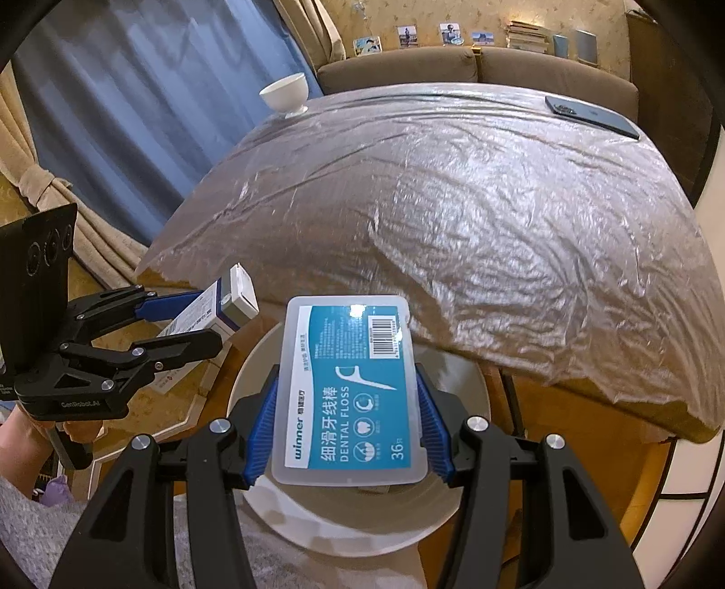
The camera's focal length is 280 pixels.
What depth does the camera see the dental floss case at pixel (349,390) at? 0.109 m
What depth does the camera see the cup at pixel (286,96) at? 0.364 m
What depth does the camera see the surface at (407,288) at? 0.167 m
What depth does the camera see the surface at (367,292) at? 0.175 m
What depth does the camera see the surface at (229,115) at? 0.918 m
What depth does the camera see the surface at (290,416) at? 0.102 m
